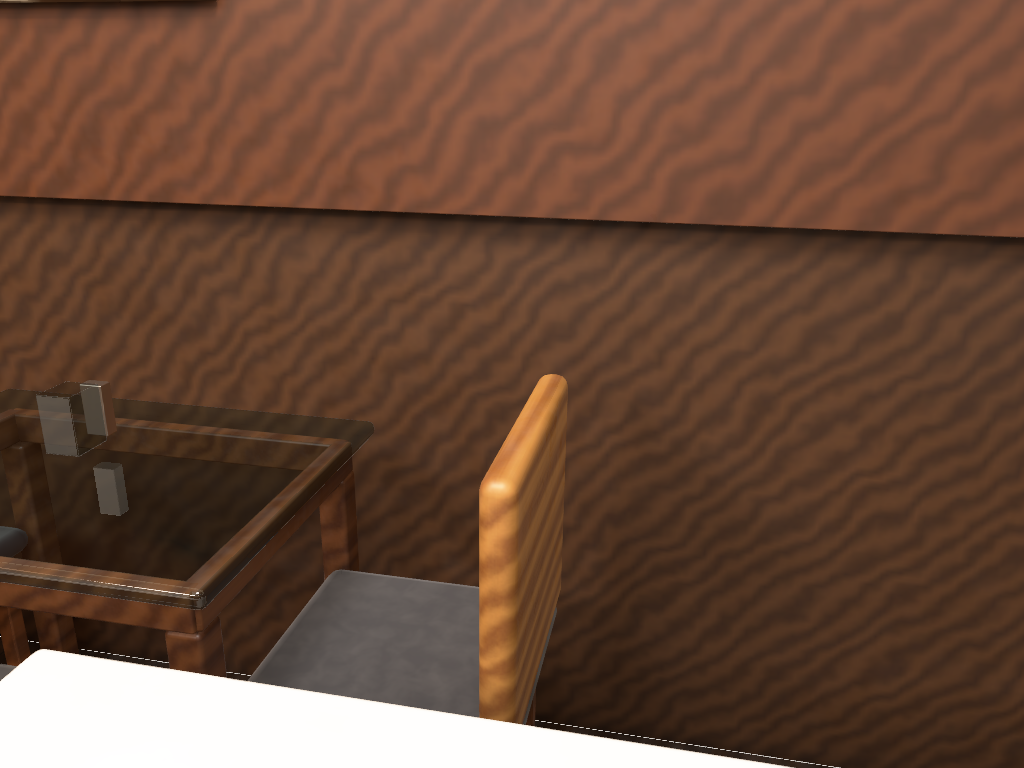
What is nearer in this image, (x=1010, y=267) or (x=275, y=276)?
(x=1010, y=267)

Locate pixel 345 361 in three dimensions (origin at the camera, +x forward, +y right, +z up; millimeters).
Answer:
(1673, -330, 45)

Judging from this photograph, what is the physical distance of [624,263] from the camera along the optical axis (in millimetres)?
1497

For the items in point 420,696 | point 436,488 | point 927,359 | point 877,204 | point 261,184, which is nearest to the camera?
point 420,696

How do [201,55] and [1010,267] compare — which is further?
[201,55]

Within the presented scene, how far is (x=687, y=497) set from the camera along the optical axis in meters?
1.614

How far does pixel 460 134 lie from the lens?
144.5 centimetres

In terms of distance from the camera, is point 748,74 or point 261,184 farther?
point 261,184

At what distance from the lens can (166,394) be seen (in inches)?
70.26

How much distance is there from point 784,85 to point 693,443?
2.097 feet

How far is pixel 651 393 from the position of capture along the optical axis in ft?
5.128

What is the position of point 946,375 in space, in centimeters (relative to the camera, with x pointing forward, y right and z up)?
(144.4, 74.4, 1.5)

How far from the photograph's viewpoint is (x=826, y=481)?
1547 millimetres

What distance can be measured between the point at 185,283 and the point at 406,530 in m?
0.673

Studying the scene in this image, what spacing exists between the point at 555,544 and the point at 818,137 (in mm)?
773

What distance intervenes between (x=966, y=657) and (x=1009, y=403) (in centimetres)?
51.2

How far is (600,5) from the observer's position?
52.59 inches

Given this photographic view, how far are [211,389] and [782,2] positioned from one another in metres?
1.286

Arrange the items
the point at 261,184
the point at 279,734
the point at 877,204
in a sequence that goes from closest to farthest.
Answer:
the point at 279,734
the point at 877,204
the point at 261,184

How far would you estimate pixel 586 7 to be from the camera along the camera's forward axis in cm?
134.1

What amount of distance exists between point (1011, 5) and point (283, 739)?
1.357m

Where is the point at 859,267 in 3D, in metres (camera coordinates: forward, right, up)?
(1.418, 0.584, 0.196)

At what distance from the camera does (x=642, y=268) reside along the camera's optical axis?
1.493 m
